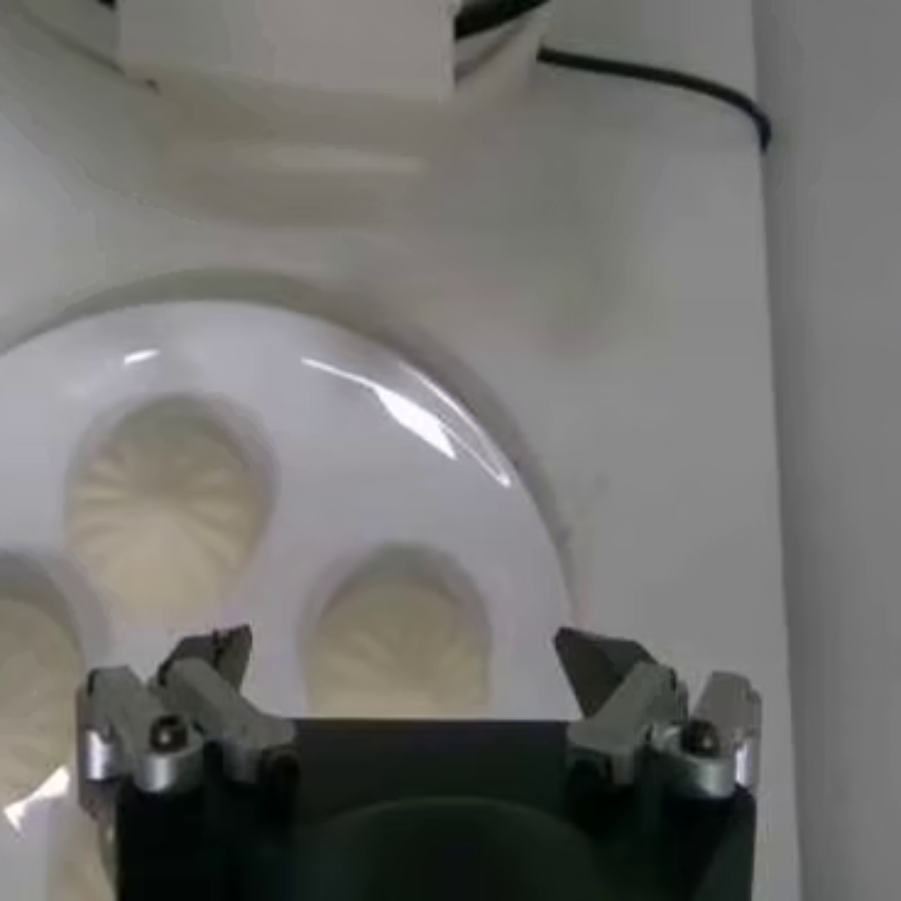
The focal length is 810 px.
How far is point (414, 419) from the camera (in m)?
0.366
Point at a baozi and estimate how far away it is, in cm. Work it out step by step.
Position in the image: (400, 642)
Edge pixels: (309, 648), (486, 648)
Apparent size = 486 - 309 = 177 px
Real size ≈ 7.9 cm
Distance = focal length · real size / apparent size = 810 · 7.9 / 177 = 36.2 cm
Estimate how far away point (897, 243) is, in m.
0.382
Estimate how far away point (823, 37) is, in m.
0.431
